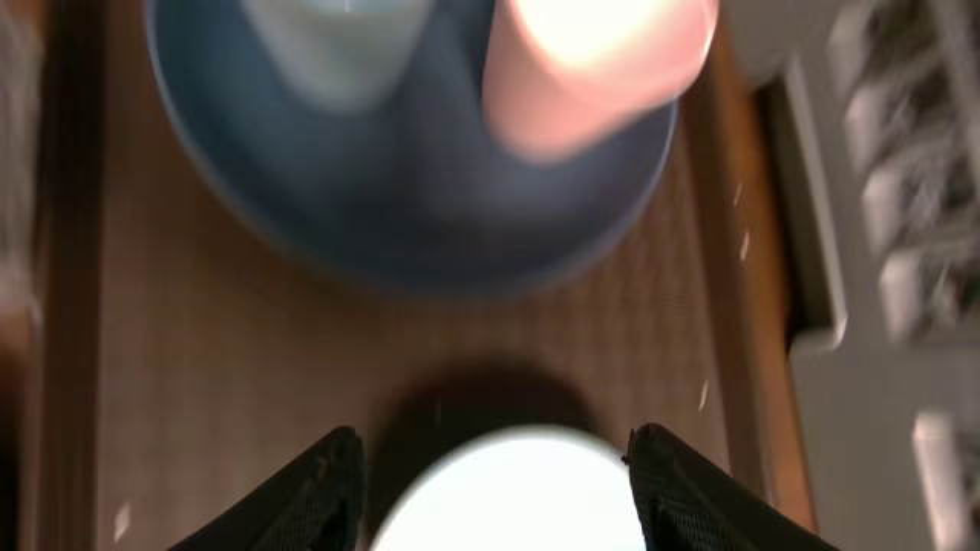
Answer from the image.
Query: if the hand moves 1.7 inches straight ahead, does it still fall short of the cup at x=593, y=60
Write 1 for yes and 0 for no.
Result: 1
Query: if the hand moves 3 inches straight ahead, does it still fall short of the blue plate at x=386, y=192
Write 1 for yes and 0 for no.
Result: 1
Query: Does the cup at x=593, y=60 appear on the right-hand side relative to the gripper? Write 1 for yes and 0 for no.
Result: 1
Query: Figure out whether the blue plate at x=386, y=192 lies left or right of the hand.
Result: Left.
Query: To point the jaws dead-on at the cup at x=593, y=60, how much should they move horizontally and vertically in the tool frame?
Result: 1.3 inches right / 2.5 inches up.
